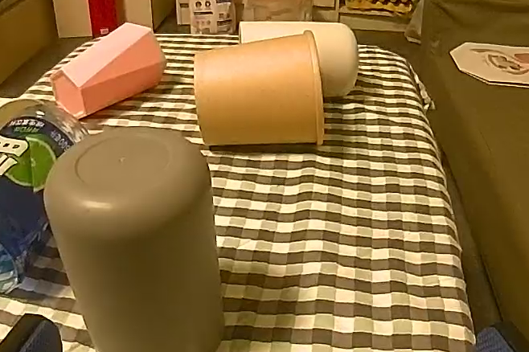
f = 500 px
### In a Ken Burns effect going from the tan cup at [259, 92] to the plain grey tapered plastic cup at [129, 198], does the view drift left or right?
A. left
B. right
A

### With pixel rows counted downward from the top edge, which has the smaller row number, the plain grey tapered plastic cup at [129, 198] or the tan cup at [259, 92]?
A. the tan cup
B. the plain grey tapered plastic cup
A

### Which direction should the plain grey tapered plastic cup at [129, 198] be nudged, left or right, to bring it sideways toward the tan cup at [259, 92] in the picture?
A. right
B. left
A

### Suppose a leash fixed at the camera lets a toy go as far as the tan cup at [259, 92] at most. Could the toy get to the plain grey tapered plastic cup at [129, 198]?
A. yes
B. no
A

### Would the plain grey tapered plastic cup at [129, 198] need a longer hook than the tan cup at [259, 92] to pull it in to the camera?
A. no
B. yes
A

